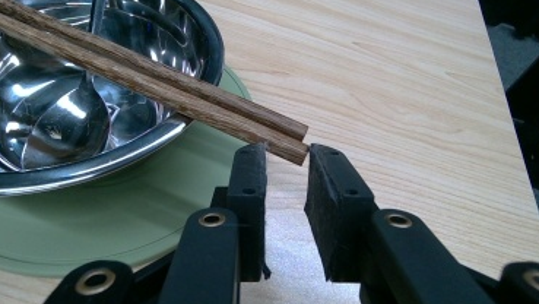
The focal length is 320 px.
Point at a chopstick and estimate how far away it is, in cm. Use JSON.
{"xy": [237, 116], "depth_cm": 10.3}
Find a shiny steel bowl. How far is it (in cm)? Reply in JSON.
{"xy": [10, 81], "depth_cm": 14.5}
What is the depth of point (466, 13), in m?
0.31
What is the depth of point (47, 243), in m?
0.13
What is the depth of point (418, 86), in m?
0.23
